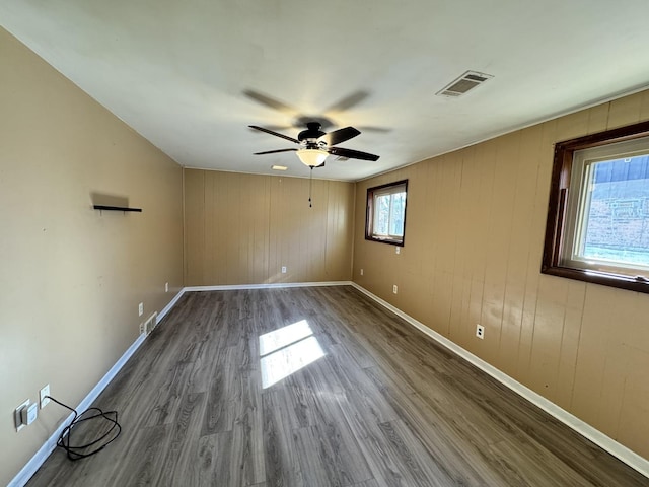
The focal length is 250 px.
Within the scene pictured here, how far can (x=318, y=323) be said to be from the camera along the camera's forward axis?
3488 millimetres

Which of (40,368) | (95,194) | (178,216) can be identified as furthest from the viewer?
(178,216)

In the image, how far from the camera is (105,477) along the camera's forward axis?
1353 mm

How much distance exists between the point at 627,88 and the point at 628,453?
224 cm

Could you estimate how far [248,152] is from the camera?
336 centimetres

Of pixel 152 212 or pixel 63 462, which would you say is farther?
pixel 152 212

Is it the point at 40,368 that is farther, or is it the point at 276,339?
the point at 276,339

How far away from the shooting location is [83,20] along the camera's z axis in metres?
1.16

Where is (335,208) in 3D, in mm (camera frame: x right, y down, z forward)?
(230, -754, 5387)

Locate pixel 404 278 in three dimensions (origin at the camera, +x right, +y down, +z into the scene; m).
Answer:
(1.20, 0.53, 3.78)

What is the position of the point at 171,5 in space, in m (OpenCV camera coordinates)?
(-0.64, -1.00, 1.05)

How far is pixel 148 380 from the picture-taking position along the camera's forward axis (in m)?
2.17

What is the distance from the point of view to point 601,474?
1.46 meters

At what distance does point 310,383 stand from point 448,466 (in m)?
1.13

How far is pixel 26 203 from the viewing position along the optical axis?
1.33 meters

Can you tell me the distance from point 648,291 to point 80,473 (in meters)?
3.40

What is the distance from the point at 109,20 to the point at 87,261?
156cm

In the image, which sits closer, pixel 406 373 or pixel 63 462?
pixel 63 462

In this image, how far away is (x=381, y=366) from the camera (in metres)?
2.48

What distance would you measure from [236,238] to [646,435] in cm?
513

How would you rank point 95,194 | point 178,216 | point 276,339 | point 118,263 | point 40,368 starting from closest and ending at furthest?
point 40,368 → point 95,194 → point 118,263 → point 276,339 → point 178,216

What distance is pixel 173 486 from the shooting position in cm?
131

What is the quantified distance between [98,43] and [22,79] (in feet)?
1.47
